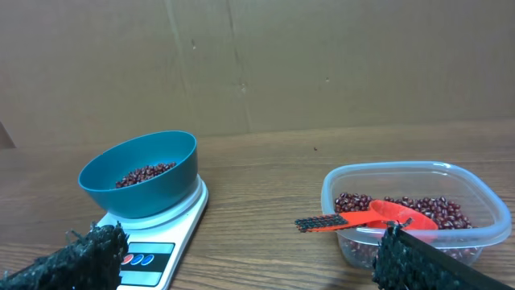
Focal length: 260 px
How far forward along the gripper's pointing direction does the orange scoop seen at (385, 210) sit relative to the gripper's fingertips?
5.9 inches.
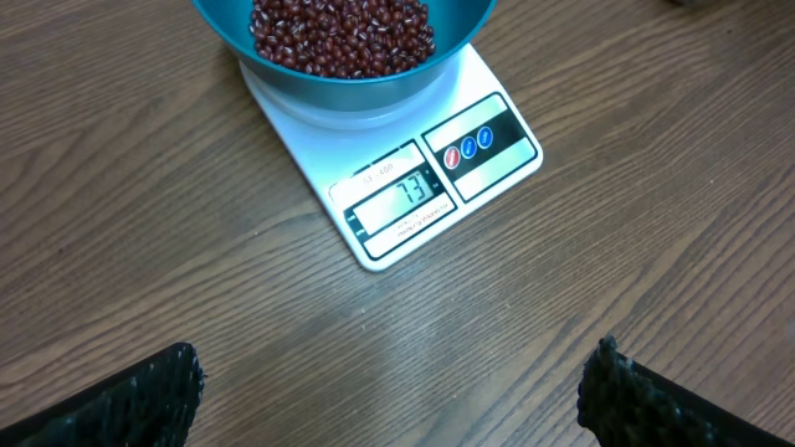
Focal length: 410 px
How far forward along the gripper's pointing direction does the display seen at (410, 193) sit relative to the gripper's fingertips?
7.0 inches.
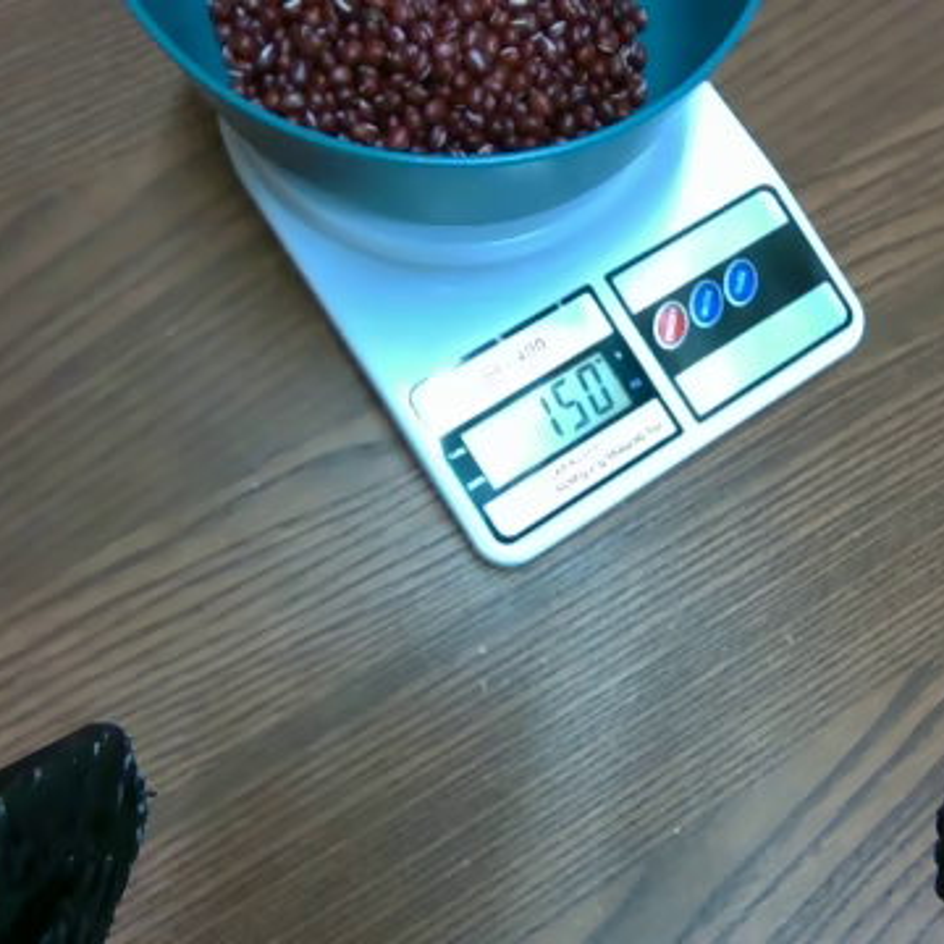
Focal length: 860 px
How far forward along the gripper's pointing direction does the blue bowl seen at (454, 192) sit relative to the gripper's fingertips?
5.7 inches.
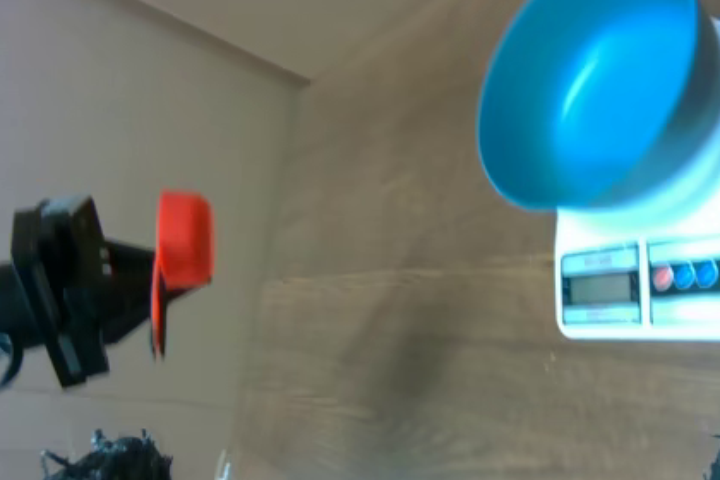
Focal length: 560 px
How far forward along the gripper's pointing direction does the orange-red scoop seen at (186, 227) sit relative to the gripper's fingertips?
9.9 inches.
